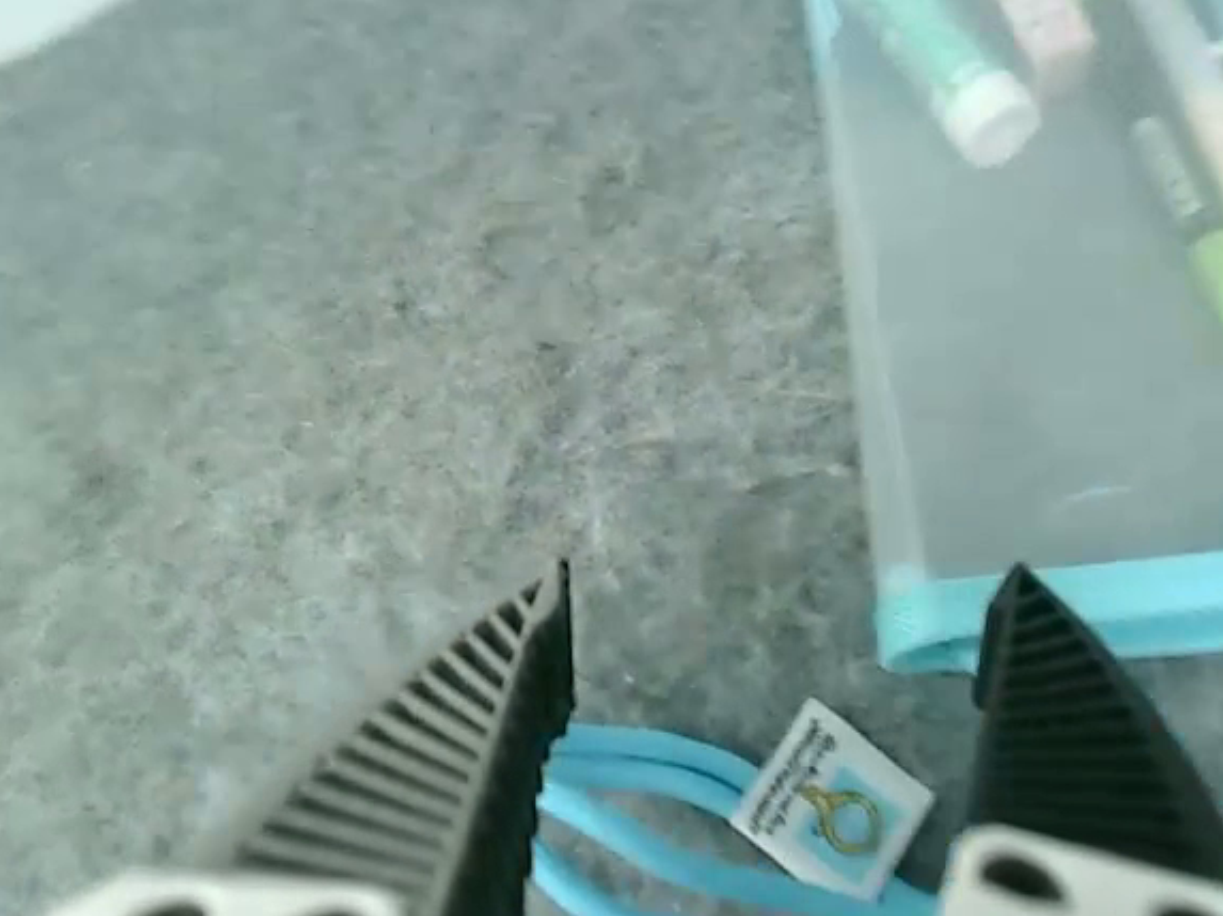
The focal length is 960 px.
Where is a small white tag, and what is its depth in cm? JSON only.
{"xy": [831, 808], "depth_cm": 17.3}
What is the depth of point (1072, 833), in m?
0.079
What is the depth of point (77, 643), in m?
0.227
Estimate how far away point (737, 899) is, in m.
0.175
